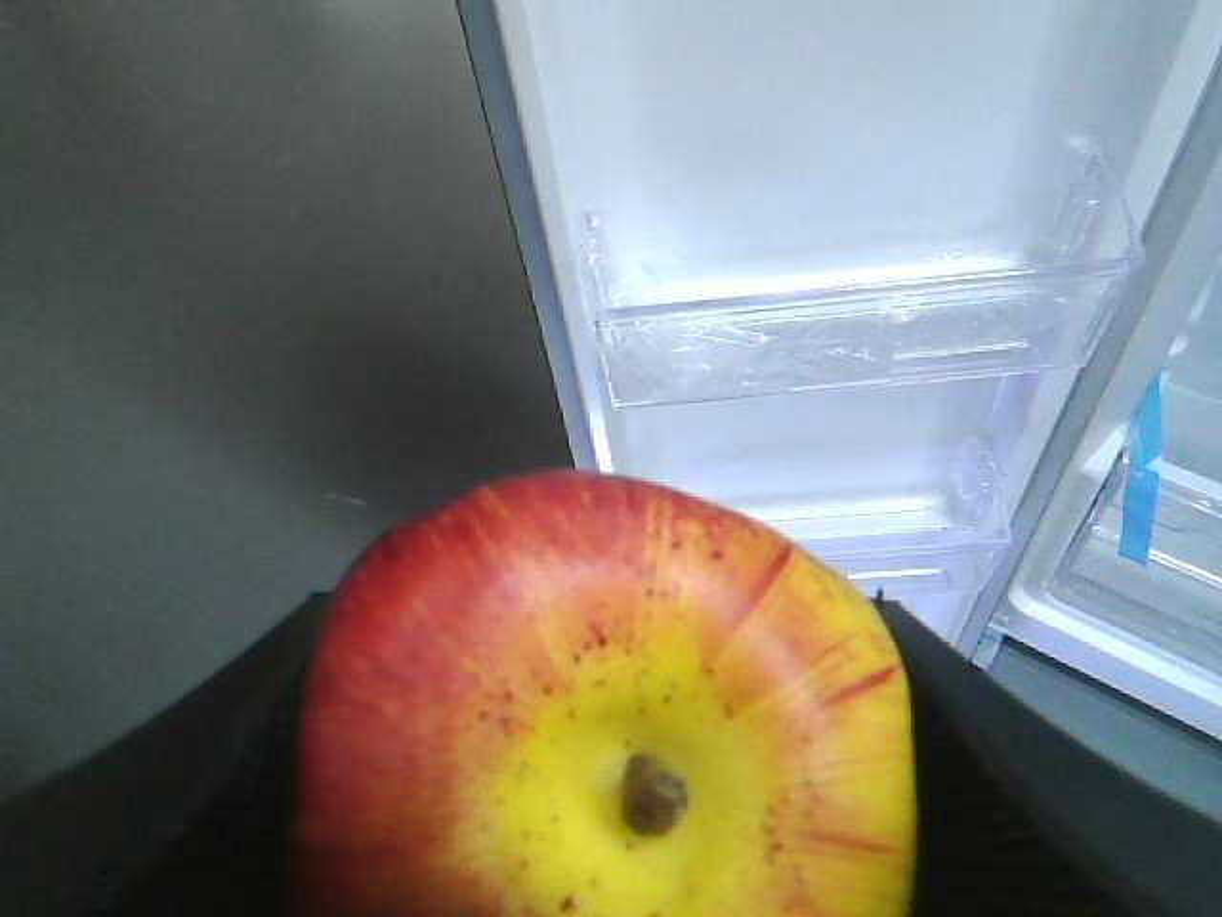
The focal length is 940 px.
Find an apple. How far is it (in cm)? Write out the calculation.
Location: (596, 698)
Edge pixels: (306, 693), (905, 693)
Size in the image = 905 - 306 = 599 px
Physical size: about 6.0 cm
Depth = focal length * physical size / size in the image = 940 * 6.0 / 599 = 9.4 cm
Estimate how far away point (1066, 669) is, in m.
1.10
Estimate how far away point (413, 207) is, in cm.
138.2
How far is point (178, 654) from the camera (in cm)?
124.7
